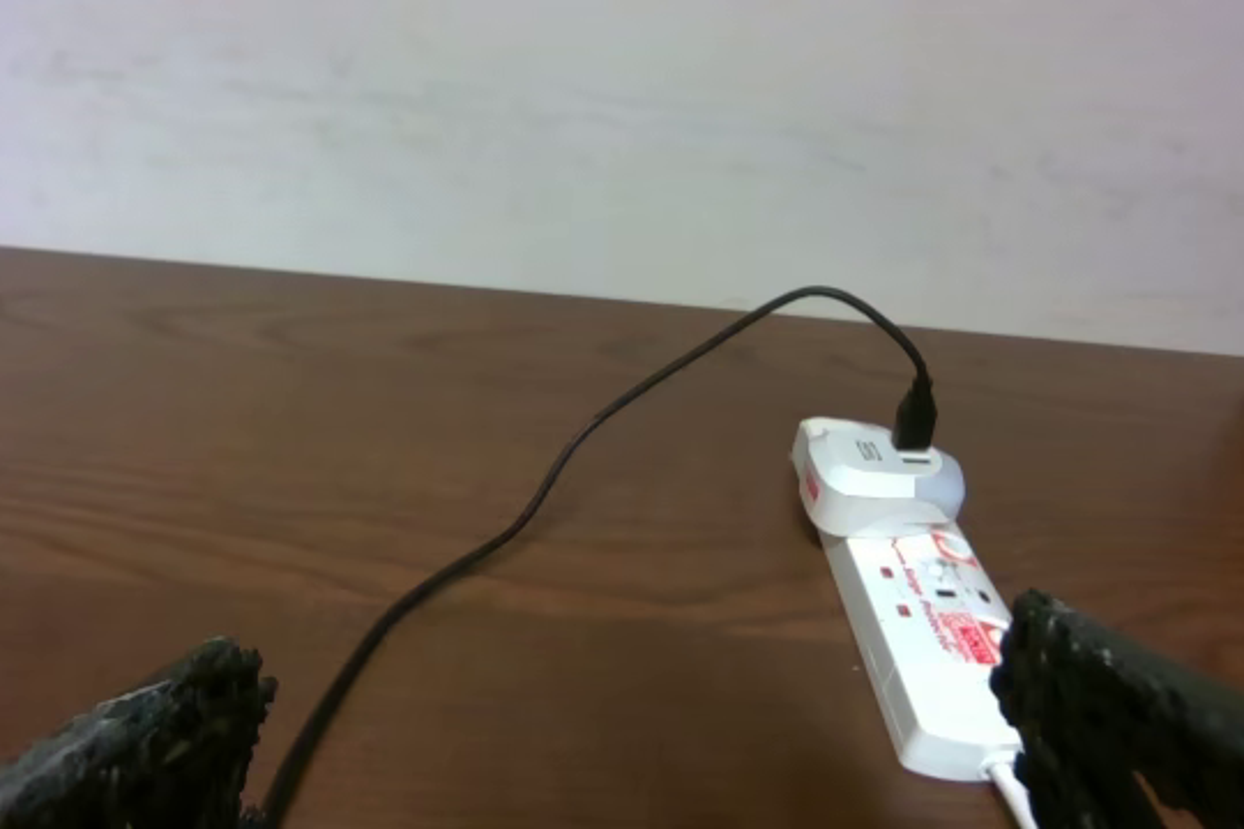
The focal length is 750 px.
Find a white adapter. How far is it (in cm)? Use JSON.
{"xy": [881, 493], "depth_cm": 32.7}
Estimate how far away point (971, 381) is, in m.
0.549
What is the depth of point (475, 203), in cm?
58.5
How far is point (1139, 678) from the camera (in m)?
0.071
